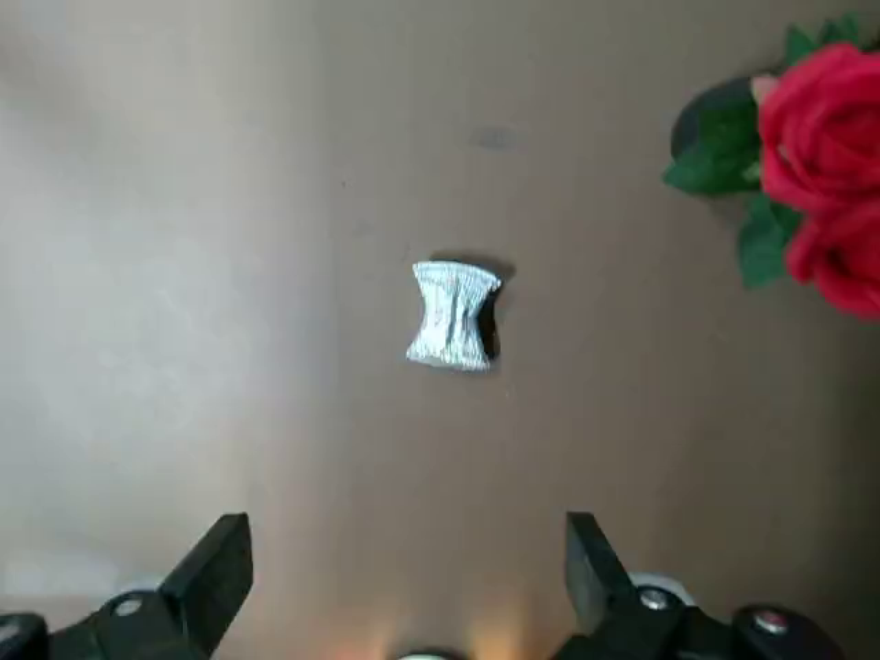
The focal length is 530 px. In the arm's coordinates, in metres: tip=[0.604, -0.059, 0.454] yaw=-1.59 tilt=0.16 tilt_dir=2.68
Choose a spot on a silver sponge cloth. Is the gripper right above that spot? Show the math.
Silver sponge cloth: pixel (457, 289)
Where the gripper would land: (463, 279)
Offset right in the image ~ -0.007 m
Offset up in the image ~ -0.011 m
Image right, in the arm's axes = (cos(yaw), sin(yaw)) = (cos(-1.59), sin(-1.59)) = (-0.019, -1.000)
Image up, in the arm's axes = (-sin(yaw), cos(yaw)) = (1.000, -0.019)
Move = offset right * image right + offset up * image up = -0.007 * (-0.019, -1.000) + (-0.011) * (1.000, -0.019) = (-0.011, 0.007) m
Target = tip + move = (0.604, -0.059) + (-0.011, 0.007) = (0.593, -0.052) m
Distance to move = sqrt((-0.011)**2 + 0.007**2) = 0.013 m
Lined up (within 0.02 m)? 0.013 < 0.02, so yes
